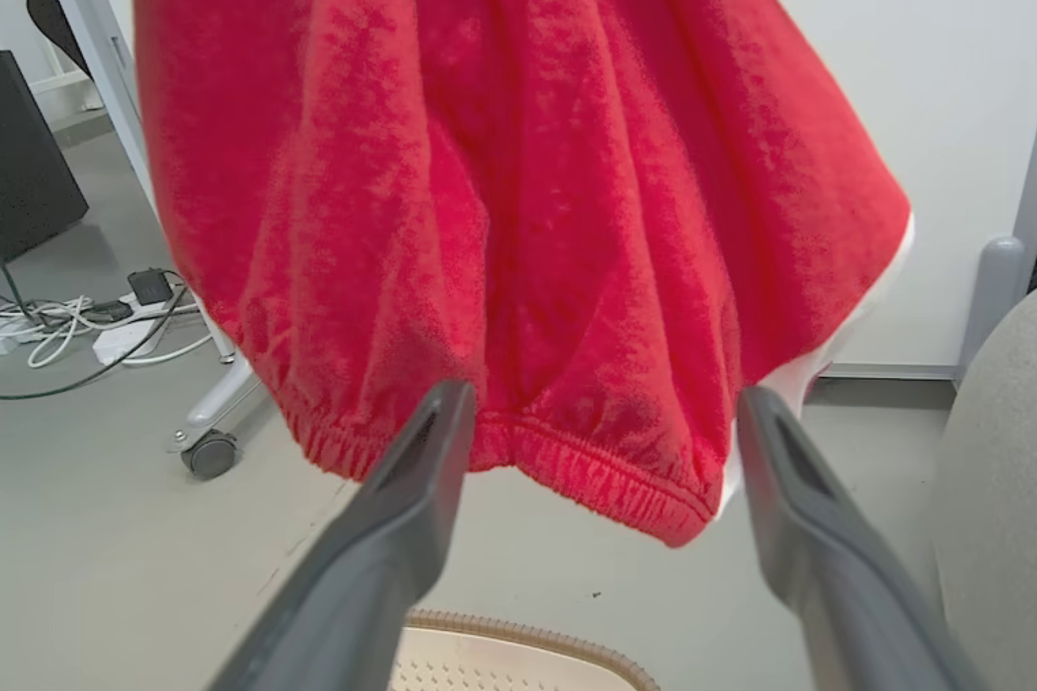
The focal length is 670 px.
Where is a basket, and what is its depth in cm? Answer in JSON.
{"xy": [562, 641], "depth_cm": 43.3}
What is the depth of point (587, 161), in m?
0.139
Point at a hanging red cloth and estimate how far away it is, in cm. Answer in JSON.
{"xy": [506, 157], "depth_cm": 14.4}
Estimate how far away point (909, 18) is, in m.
0.582
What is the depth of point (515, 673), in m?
0.464
